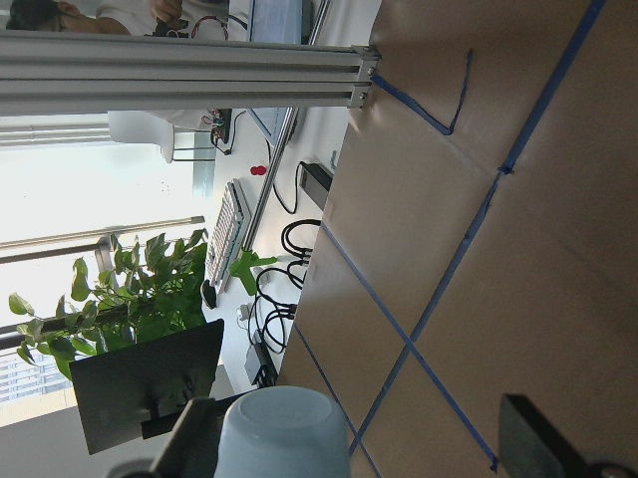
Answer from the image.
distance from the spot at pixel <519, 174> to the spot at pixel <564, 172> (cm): 4.1
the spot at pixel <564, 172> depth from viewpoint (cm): 36.3
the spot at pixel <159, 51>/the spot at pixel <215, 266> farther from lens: spot at pixel <215, 266>
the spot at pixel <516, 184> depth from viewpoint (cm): 40.1
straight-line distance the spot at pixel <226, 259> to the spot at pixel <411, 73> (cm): 94.6
